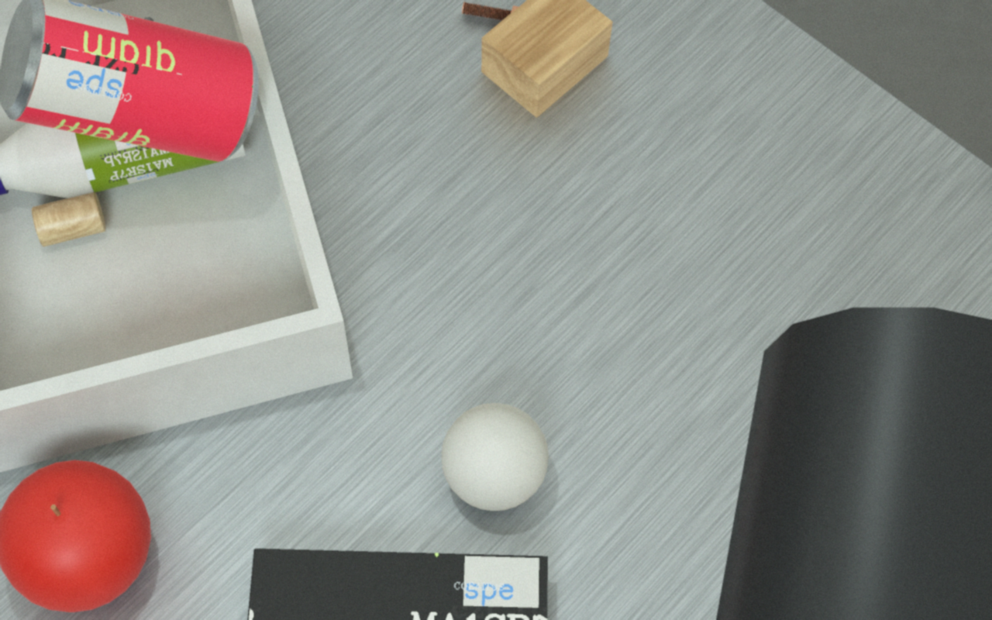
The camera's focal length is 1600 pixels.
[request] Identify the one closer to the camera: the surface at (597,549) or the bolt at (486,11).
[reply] the surface at (597,549)
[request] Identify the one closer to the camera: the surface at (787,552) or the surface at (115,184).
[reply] the surface at (787,552)
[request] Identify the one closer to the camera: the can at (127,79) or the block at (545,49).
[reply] the can
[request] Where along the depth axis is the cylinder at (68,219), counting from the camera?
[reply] 909 mm
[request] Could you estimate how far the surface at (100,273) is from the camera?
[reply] 919 mm
